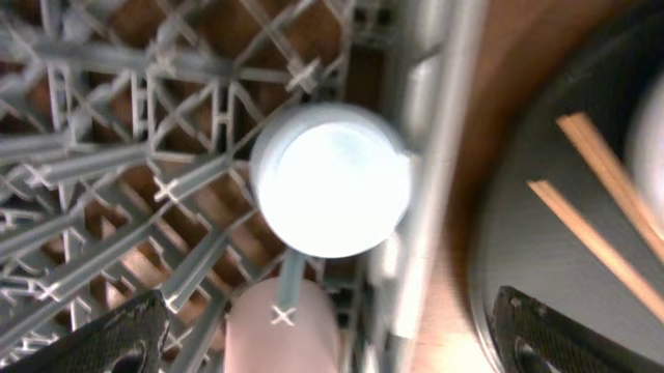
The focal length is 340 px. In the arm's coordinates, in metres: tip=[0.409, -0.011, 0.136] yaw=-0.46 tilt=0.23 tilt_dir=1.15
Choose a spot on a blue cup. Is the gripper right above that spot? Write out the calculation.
Blue cup: pixel (330, 179)
Where the gripper would land: (331, 252)
Offset right in the image: about 0.000 m
Offset up in the image: about 0.029 m
Image right, in the arm's axes = (cos(yaw), sin(yaw)) = (cos(-0.46), sin(-0.46)) = (0.896, -0.444)
Image up, in the arm's axes = (-sin(yaw), cos(yaw)) = (0.444, 0.896)
Move = offset right * image right + offset up * image up = 0.000 * (0.896, -0.444) + 0.029 * (0.444, 0.896) = (0.013, 0.026) m
Target = tip + move = (0.409, -0.011) + (0.013, 0.026) = (0.422, 0.015) m
Length of the move = sqrt(0.013^2 + 0.026^2) = 0.029 m
Lined up (within 0.02 m)? 0.029 >= 0.02, so no
